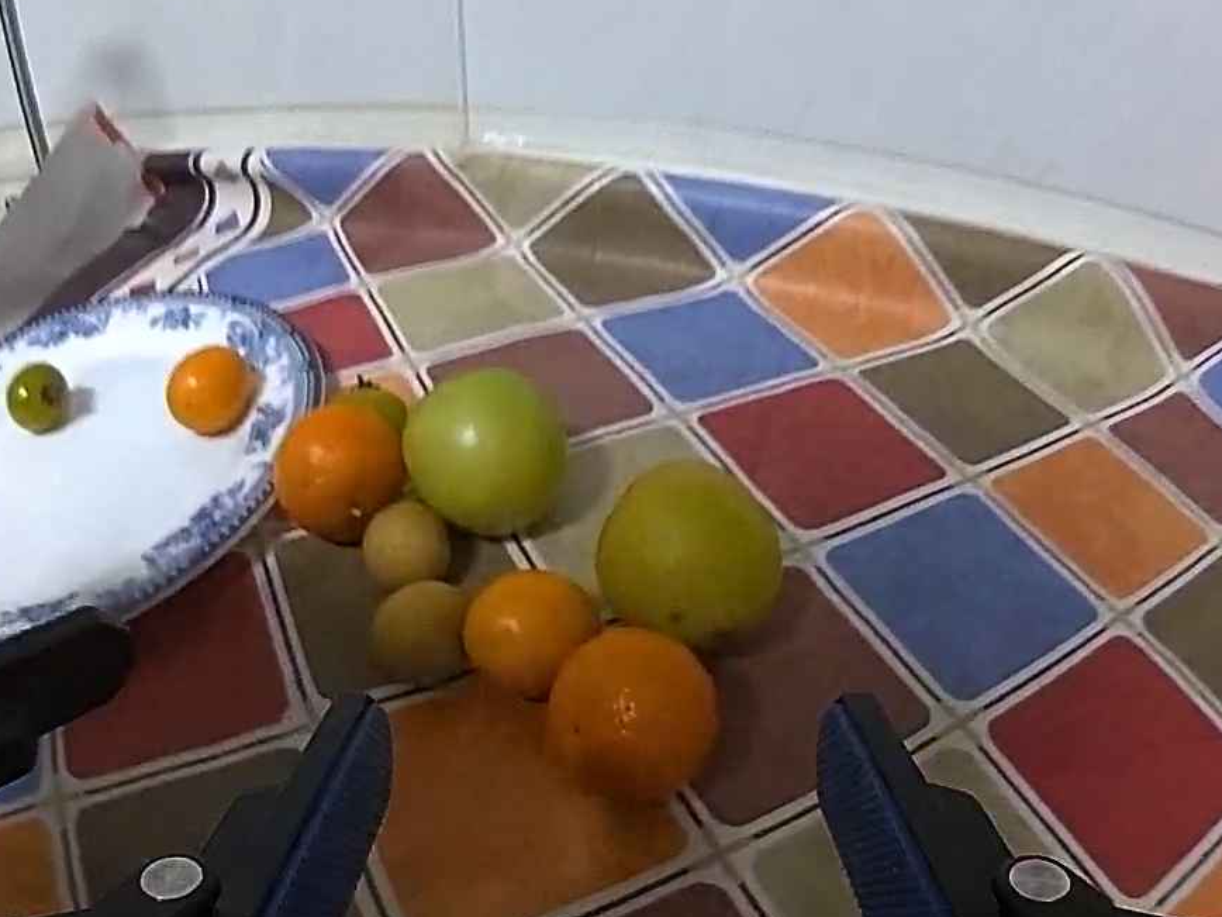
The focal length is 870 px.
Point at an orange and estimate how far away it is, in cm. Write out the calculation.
Position in the image: (634, 696)
Opposite edges: (600, 793), (667, 637)
Apparent size = √((667 − 600)² + (793 − 637)²) = 170 px
Real size ≈ 4.0 cm
Distance = focal length × real size / apparent size = 870 × 4.0 / 170 = 20.5 cm
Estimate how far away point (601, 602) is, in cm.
25.0
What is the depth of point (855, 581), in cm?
26.0
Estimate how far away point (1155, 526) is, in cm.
27.7
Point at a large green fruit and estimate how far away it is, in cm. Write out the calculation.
Position in the image: (689, 550)
Opposite edges: (606, 521), (781, 583)
Apparent size = √((781 − 606)² + (583 − 521)²) = 186 px
Real size ≈ 4.8 cm
Distance = focal length × real size / apparent size = 870 × 4.8 / 186 = 22.5 cm
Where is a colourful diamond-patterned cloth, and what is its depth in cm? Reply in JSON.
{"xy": [1150, 562], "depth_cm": 26.2}
